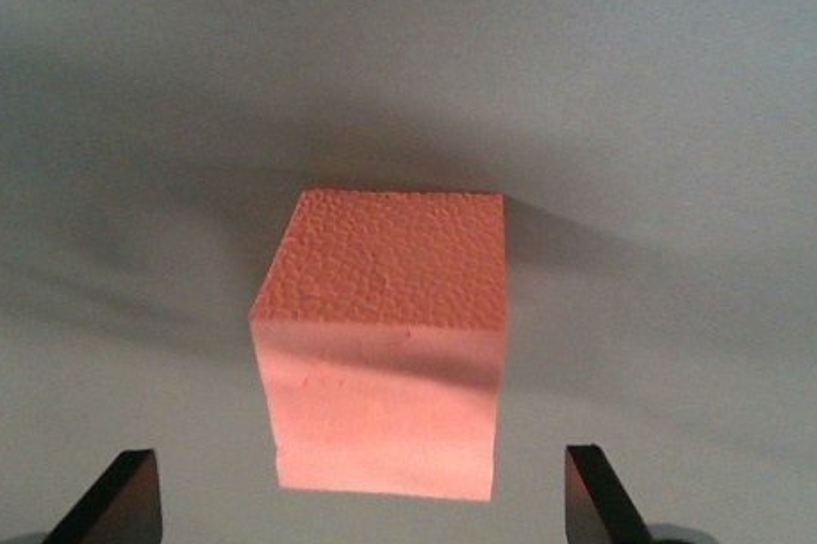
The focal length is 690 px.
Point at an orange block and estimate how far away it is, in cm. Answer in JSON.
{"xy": [379, 318], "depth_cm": 16.1}
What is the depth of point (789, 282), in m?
0.217
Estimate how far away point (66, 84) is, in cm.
20.7
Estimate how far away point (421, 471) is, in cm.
18.2
